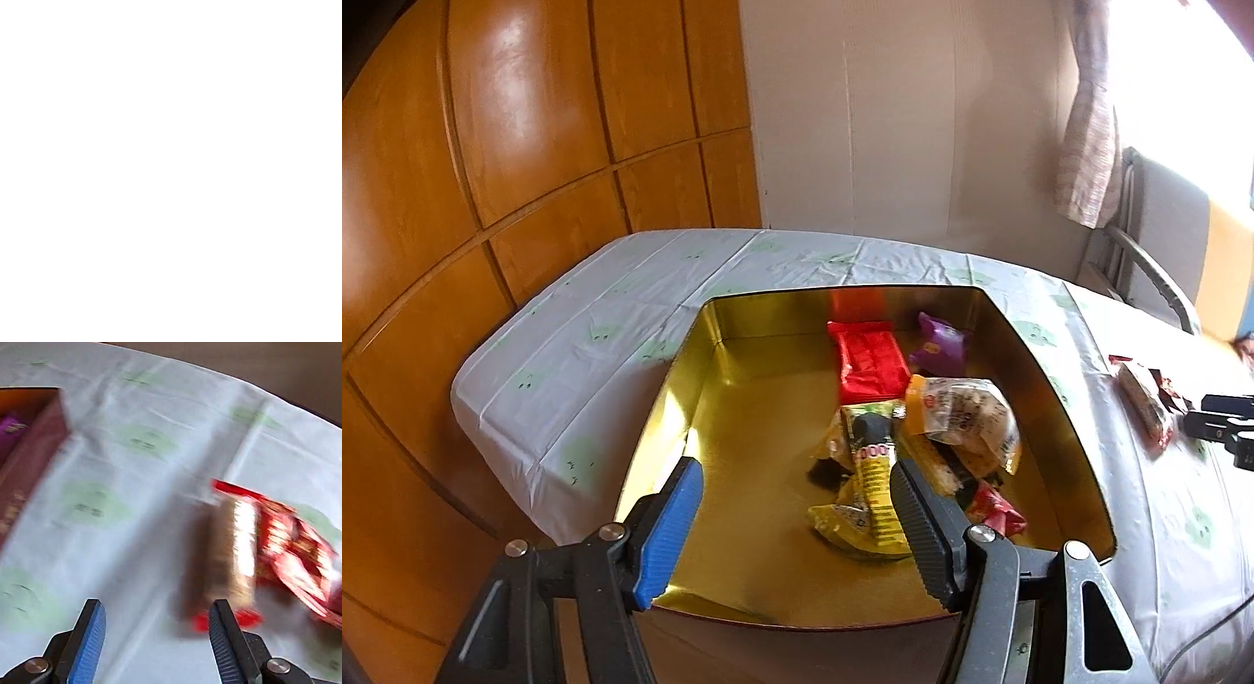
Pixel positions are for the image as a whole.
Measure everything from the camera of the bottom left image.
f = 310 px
Q1. Depth to the surface at (296, 553), please. Answer in meters. No need to be exact.
A1. 0.21

Q2. How far off is the table seen at (143, 525) from whoever took this picture (meters)? No need to be exact.
A2. 0.24

Q3. Give the depth of the loose snacks seen at (268, 555) relative to the camera. Answer in meters. No need to be exact.
A3. 0.21

Q4. Between the surface at (143, 374) and the surface at (84, 502), which is further from where the shot was taken?
A4. surface at (143, 374)

Q5. Compute the depth of the surface at (32, 466) in camera coordinates. Answer in meters. No need to be exact.
A5. 0.24

